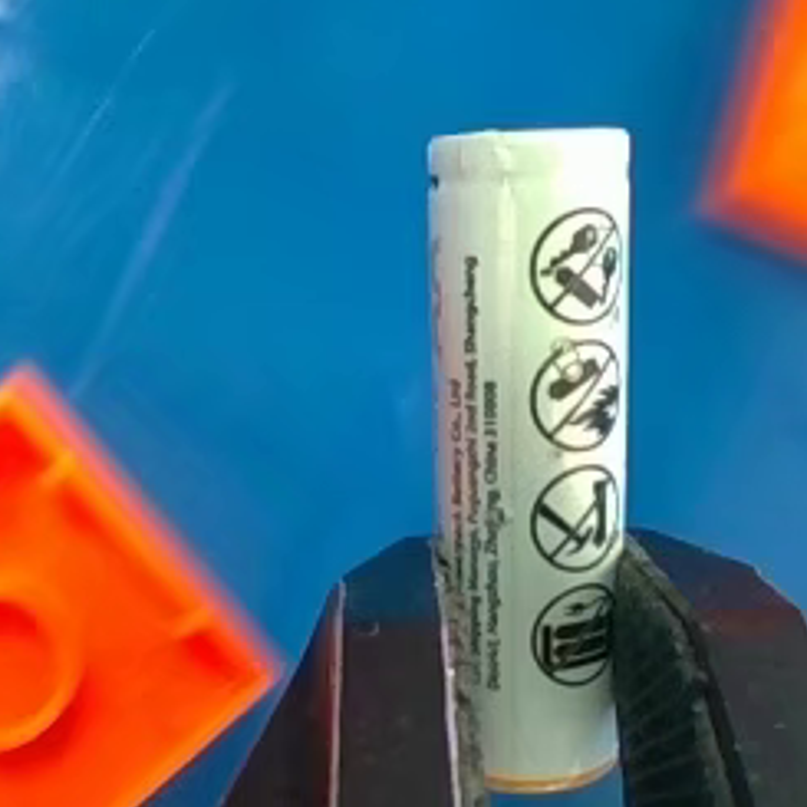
the batteries @ column 528, row 469 distance from viewpoint: 0.09m
physical length of the batteries @ column 528, row 469: 0.05m
